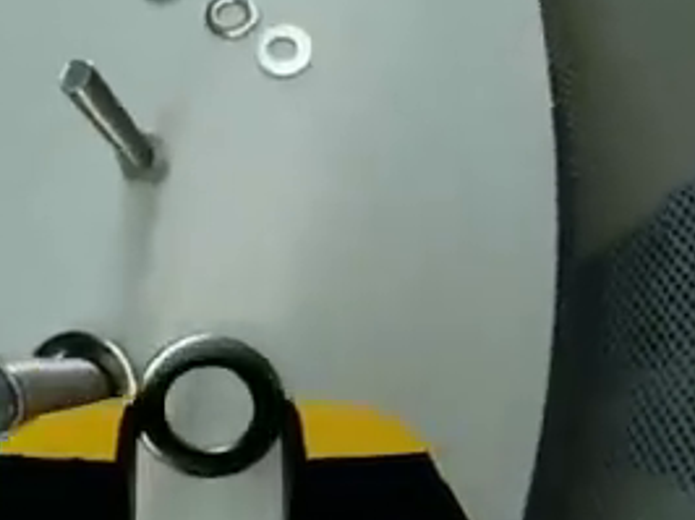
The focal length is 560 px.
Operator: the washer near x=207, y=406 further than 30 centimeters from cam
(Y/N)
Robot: N
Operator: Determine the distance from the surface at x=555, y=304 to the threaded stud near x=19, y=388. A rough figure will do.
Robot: 16 centimeters
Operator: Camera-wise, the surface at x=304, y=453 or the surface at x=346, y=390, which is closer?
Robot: the surface at x=304, y=453
